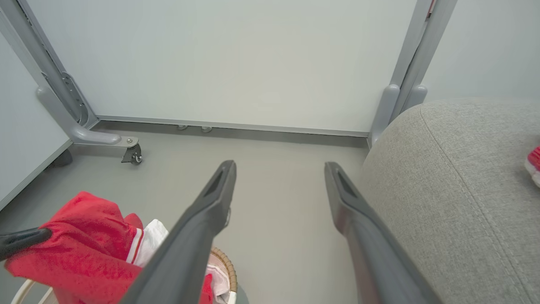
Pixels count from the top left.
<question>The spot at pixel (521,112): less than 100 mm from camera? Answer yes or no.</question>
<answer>no</answer>
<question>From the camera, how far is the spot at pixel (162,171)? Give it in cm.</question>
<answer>68.1 cm</answer>
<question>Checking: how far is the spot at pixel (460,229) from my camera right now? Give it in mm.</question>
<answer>200 mm</answer>
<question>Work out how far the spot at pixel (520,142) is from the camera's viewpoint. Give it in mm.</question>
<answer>223 mm</answer>
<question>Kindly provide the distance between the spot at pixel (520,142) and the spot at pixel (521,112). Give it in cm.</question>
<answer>7.2 cm</answer>
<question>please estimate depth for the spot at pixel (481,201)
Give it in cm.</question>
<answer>20.0 cm</answer>
